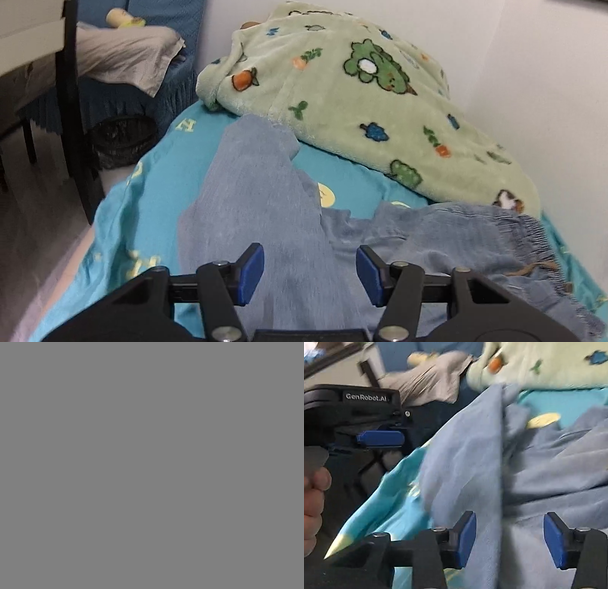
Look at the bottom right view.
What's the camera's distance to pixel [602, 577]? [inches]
2.3 in

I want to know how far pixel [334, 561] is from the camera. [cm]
7.5 cm

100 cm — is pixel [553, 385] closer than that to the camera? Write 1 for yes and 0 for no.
1

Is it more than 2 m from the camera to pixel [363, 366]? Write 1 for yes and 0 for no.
0

